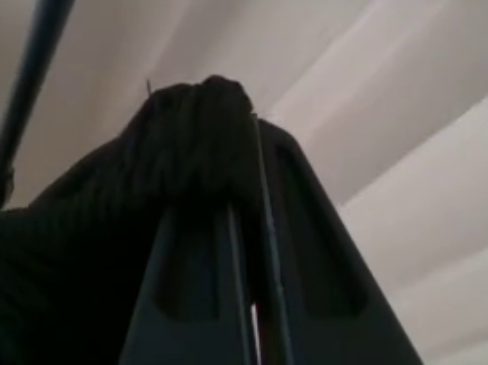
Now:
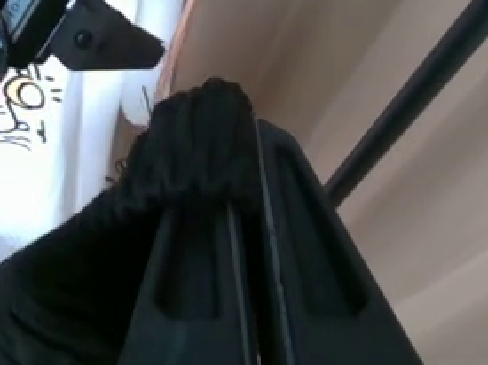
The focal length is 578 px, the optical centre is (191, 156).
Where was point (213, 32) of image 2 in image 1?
out of view
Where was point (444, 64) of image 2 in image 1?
out of view
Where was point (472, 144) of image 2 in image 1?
[207, 34]
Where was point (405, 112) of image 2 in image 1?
out of view
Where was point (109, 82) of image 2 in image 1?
out of view
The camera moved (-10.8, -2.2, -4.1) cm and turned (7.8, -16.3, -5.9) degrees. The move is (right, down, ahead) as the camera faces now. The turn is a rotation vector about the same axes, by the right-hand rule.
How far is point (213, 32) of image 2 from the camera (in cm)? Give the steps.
Match in image 1: out of view, so can't triangulate
Depth ≈ 68.0 cm
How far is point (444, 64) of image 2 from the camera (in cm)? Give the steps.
Match in image 1: out of view, so can't triangulate
Depth ≈ 32.6 cm
